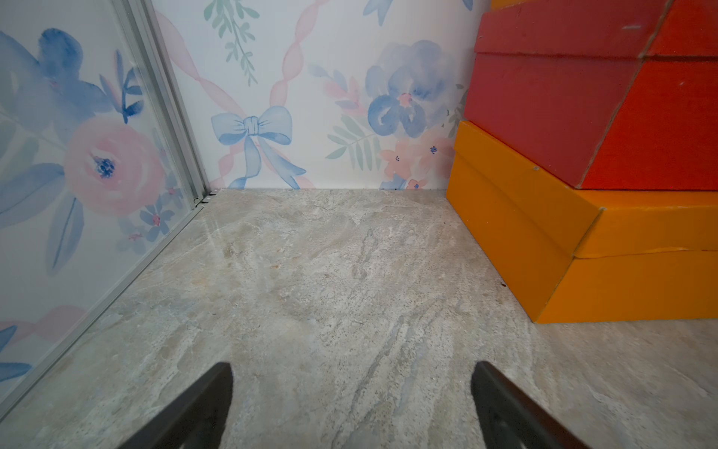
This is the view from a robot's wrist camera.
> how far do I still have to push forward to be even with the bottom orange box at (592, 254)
The remaining forward travel before the fingers are even with the bottom orange box is 3.8 inches.
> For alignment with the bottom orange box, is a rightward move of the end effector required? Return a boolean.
true
